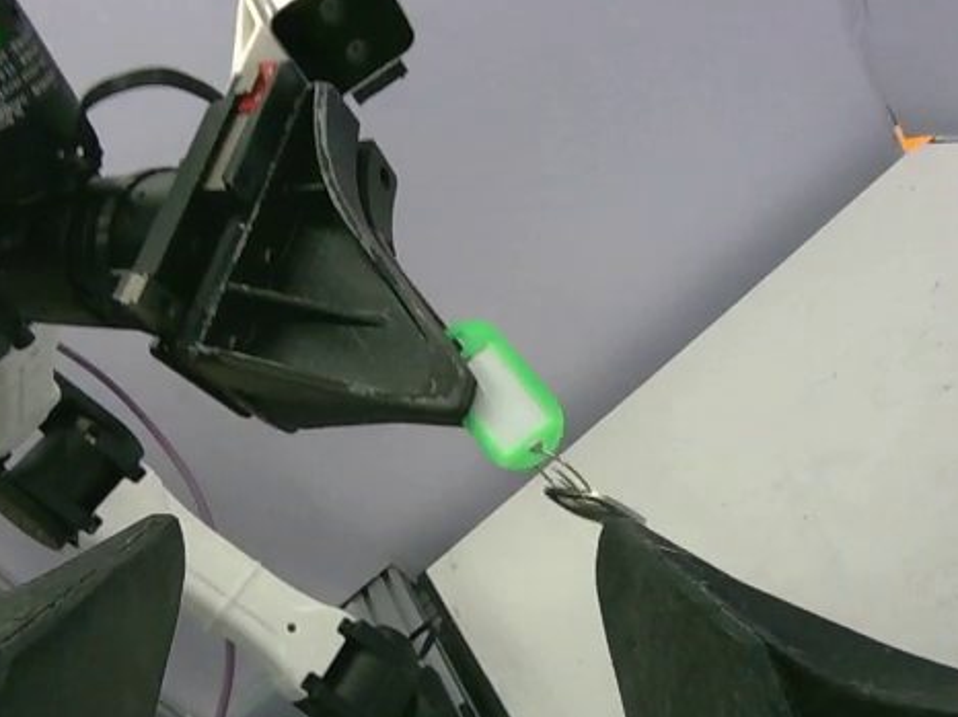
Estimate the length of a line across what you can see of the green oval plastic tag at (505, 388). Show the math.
True size: about 2.2 cm
Edge pixels: (463, 422), (531, 369)
Size in the image = sqrt((531 - 463)^2 + (422 - 369)^2) = 86 px
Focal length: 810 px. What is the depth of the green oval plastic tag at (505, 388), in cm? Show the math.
Depth = focal length * true size / size in the image = 810 * 2.2 / 86 = 20.7 cm
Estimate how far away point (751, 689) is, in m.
0.087
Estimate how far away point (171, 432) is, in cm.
80.3
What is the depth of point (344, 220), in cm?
24.2
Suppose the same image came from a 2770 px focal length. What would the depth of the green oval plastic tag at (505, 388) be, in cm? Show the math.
Depth = focal length * true size / size in the image = 2770 * 2.2 / 86 = 70.9 cm
